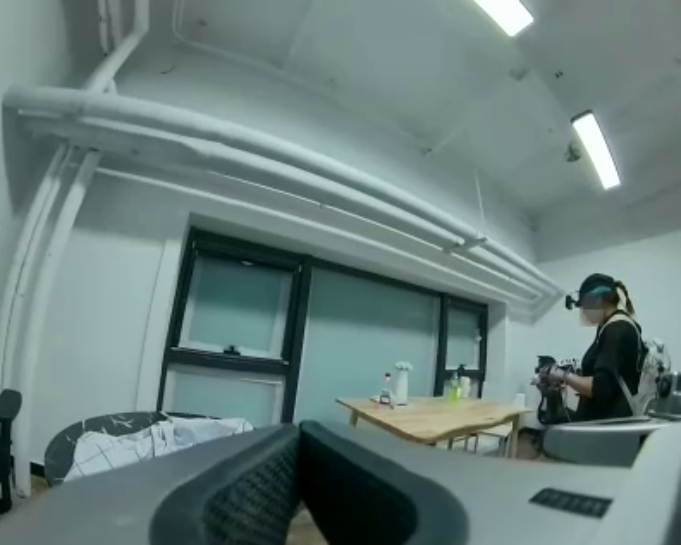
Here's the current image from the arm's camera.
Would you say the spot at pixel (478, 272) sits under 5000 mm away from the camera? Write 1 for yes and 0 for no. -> 1
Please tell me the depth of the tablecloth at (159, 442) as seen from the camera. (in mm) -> 473 mm
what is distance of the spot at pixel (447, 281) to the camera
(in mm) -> 2484 mm
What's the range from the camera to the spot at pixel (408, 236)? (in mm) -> 2136 mm
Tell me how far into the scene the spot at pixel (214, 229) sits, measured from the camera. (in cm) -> 159.8 cm
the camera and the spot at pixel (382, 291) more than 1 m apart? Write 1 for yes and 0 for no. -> 1
